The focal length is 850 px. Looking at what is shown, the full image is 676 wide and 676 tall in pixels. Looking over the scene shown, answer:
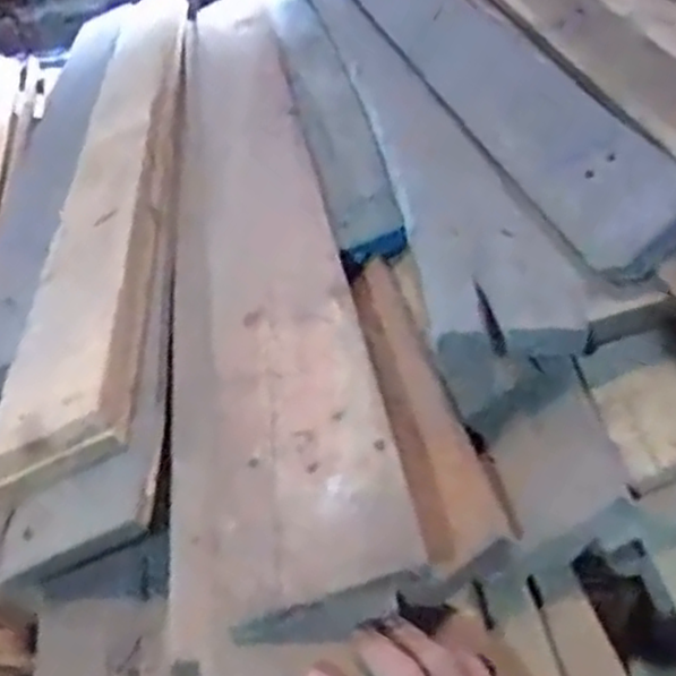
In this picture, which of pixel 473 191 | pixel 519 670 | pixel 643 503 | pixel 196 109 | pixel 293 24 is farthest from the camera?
pixel 293 24

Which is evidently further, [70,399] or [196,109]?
[196,109]

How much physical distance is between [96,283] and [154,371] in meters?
0.115

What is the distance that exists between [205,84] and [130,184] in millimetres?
415

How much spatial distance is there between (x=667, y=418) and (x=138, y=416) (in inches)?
15.00

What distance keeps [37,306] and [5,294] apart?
0.204 ft

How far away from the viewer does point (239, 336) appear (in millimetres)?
676

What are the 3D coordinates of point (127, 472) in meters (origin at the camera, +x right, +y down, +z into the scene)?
(-0.144, 0.093, 0.598)

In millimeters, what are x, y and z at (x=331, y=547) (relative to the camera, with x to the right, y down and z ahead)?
(-4, 120, 487)

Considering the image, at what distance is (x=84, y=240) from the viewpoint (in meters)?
0.825

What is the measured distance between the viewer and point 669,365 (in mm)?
630

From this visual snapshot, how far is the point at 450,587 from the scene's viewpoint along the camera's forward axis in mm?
527

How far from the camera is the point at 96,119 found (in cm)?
107.5

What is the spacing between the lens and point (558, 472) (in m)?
0.605

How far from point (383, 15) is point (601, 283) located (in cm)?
68.7

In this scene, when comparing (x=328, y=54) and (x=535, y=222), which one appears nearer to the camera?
(x=535, y=222)

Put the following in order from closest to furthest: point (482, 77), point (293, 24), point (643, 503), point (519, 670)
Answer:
point (519, 670), point (643, 503), point (482, 77), point (293, 24)

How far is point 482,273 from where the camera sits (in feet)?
2.124

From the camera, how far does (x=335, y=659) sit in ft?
1.583

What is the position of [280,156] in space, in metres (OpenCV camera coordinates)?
(-0.061, -0.194, 0.921)

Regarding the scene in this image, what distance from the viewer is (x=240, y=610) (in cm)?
47.7

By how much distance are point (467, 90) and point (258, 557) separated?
1.864 feet

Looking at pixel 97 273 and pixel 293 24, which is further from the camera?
pixel 293 24
